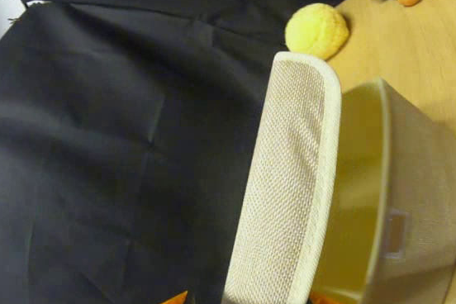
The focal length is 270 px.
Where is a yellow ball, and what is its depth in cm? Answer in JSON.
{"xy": [315, 30], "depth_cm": 48.0}
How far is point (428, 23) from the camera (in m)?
0.296
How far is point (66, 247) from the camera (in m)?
0.771
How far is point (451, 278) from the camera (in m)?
0.224
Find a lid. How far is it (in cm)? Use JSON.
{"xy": [282, 206], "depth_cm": 12.7}
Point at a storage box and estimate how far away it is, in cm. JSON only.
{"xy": [408, 206], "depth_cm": 17.7}
